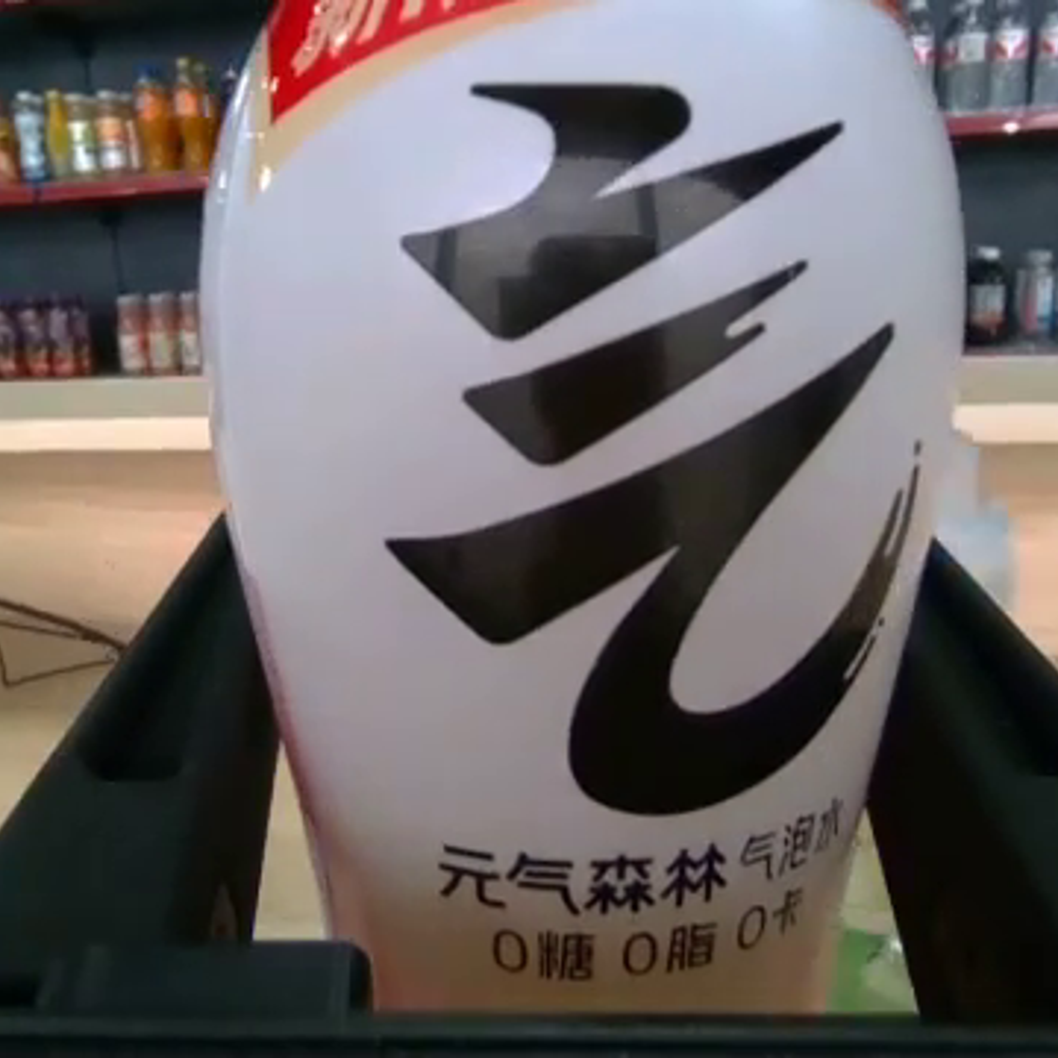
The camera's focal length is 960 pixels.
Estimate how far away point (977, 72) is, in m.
1.73
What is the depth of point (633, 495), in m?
0.07
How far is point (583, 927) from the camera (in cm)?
8.5
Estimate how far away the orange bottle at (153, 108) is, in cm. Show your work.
True span ~ 20.7 cm
Edge pixels: (147, 68), (163, 173)
Apparent span = sqrt((163 - 147)**2 + (173 - 68)**2) = 106 px
Distance = focal length * true span / apparent span = 960 * 20.7 / 106 = 187.5 cm
